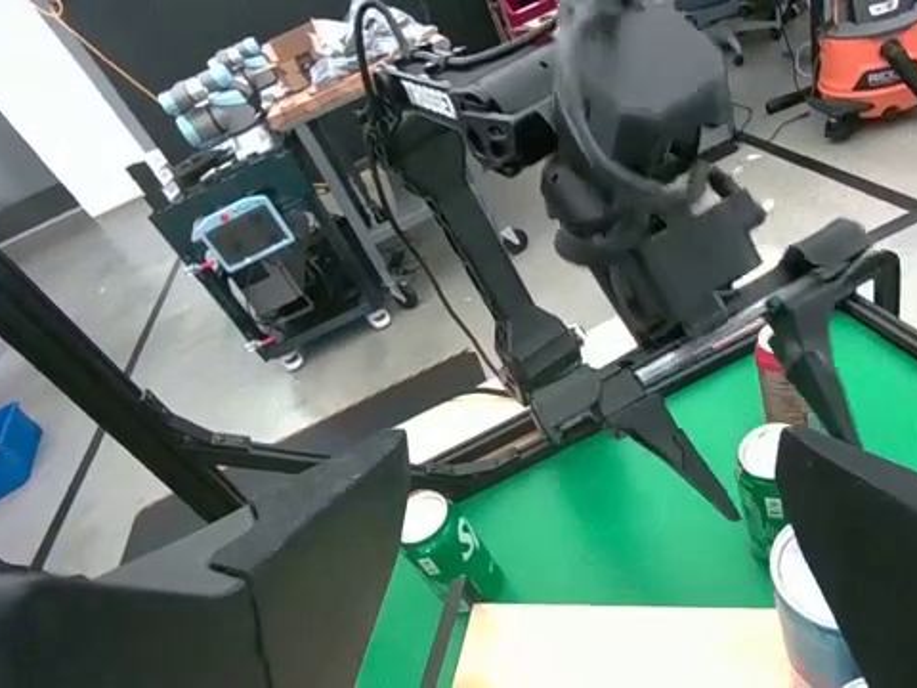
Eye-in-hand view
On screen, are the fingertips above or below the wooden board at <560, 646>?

above

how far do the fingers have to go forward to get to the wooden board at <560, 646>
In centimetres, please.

21.2 centimetres

